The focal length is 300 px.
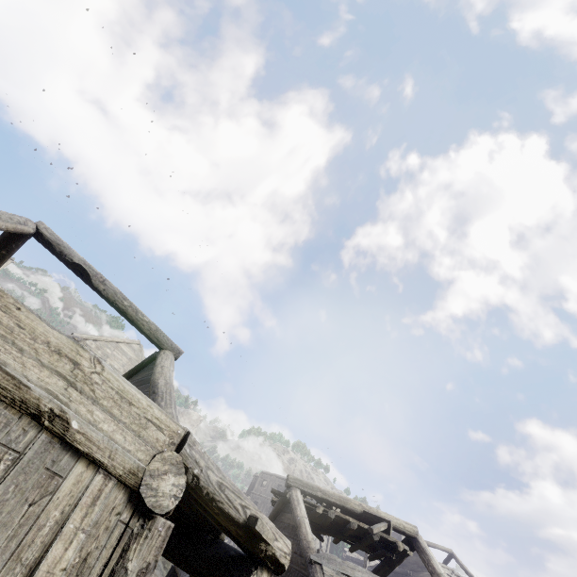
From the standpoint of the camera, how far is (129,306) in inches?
329

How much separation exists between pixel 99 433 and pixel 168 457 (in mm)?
839

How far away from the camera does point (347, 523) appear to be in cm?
1034

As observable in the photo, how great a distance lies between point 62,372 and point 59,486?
3.66 ft

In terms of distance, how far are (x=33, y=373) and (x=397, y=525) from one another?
1268 cm

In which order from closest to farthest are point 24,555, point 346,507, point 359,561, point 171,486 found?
point 24,555 < point 171,486 < point 346,507 < point 359,561

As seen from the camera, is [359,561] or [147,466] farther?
[359,561]

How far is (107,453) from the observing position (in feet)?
10.6

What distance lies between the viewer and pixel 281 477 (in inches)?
1616

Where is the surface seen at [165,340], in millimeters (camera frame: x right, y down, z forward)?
(-3562, 1526, 8639)

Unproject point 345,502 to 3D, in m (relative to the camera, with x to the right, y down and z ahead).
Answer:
(2.03, 7.73, 10.78)

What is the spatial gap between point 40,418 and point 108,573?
1.70m

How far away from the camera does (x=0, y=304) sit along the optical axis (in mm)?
3113

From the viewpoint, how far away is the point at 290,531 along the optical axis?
31.0 feet

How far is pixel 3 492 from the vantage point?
2.66 m

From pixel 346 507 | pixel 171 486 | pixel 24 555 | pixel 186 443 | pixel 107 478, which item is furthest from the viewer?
pixel 346 507

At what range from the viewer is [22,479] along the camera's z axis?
9.11ft

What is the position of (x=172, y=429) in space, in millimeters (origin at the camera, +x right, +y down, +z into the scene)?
(-1502, 1817, 3836)

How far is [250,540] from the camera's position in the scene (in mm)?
4053

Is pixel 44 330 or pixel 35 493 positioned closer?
pixel 35 493

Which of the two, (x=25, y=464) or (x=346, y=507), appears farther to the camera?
(x=346, y=507)

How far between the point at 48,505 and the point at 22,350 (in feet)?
5.06

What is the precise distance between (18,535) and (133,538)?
1.02 m
